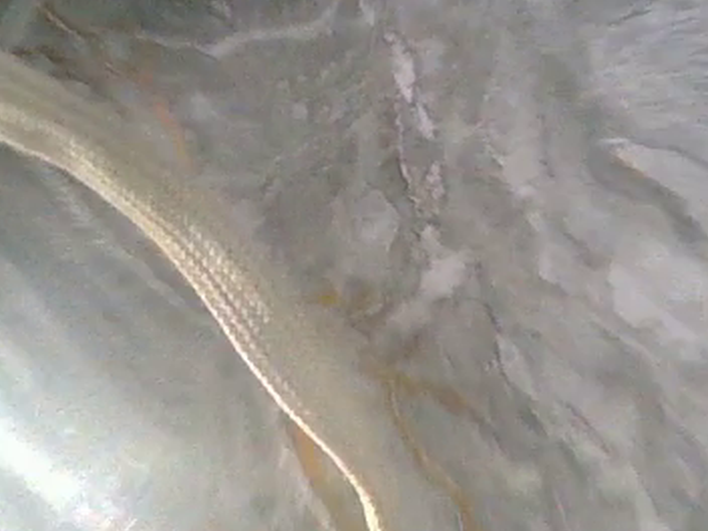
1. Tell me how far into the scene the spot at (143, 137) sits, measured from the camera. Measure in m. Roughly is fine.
Approximately 0.12 m.
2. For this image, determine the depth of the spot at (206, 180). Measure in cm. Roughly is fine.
The depth is 12 cm.
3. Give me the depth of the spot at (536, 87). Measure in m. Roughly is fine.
The depth is 0.12 m.
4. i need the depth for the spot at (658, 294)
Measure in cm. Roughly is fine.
Around 12 cm.
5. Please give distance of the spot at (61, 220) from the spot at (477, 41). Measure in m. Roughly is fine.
Approximately 0.07 m.
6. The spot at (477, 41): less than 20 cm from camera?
yes
